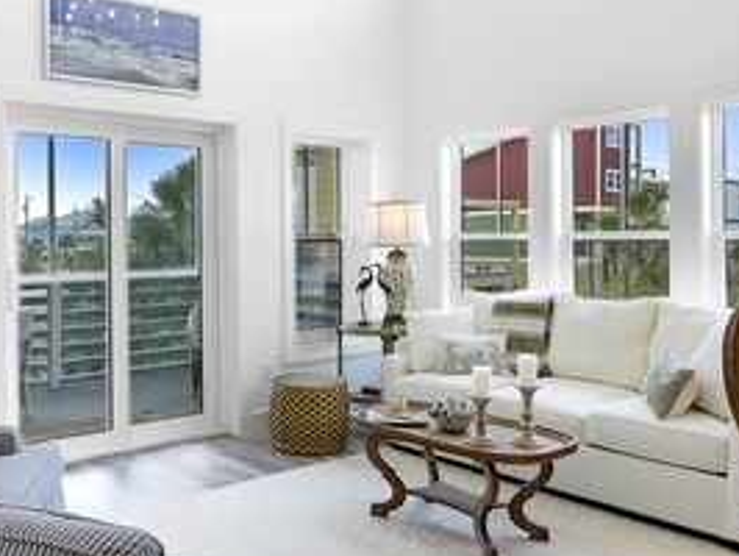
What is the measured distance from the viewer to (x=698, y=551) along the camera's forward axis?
3651 mm

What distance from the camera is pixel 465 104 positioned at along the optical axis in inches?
230

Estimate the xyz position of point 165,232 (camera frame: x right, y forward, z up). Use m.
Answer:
(-1.31, 5.06, 0.30)

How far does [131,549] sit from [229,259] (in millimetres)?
4138

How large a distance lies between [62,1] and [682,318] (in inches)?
147

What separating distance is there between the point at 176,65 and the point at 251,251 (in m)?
1.27

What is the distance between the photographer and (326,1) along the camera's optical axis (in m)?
5.64

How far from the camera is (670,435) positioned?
385cm

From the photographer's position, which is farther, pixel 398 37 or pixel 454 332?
pixel 398 37

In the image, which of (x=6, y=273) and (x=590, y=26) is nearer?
(x=6, y=273)

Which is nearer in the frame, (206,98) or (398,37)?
(206,98)

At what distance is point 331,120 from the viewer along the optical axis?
571 centimetres

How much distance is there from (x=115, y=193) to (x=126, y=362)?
3.38ft

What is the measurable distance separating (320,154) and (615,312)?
2269 mm

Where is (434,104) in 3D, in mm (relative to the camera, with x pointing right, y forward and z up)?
(431, 6021, 1269)

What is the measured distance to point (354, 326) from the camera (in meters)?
5.55

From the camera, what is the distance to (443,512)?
13.0 ft

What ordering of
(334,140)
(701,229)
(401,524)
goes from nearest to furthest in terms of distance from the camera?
(401,524) < (701,229) < (334,140)

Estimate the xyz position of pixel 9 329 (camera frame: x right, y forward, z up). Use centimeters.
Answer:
(-199, 429, -28)

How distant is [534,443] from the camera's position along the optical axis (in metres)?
3.55

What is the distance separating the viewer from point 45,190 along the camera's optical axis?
14.7ft

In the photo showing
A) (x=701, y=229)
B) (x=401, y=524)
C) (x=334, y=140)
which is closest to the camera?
(x=401, y=524)

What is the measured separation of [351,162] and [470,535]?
10.1 feet
